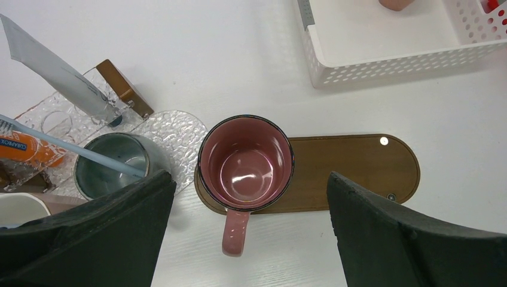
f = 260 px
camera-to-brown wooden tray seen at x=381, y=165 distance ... 356 millimeters
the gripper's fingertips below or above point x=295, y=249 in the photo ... above
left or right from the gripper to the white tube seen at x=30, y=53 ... left
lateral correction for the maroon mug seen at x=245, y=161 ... left
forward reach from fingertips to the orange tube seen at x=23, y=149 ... 96 millimeters
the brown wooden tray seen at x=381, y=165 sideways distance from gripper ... 174 millimeters right
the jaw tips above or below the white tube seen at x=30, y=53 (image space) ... below
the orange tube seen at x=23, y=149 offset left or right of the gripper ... 261 millimeters left
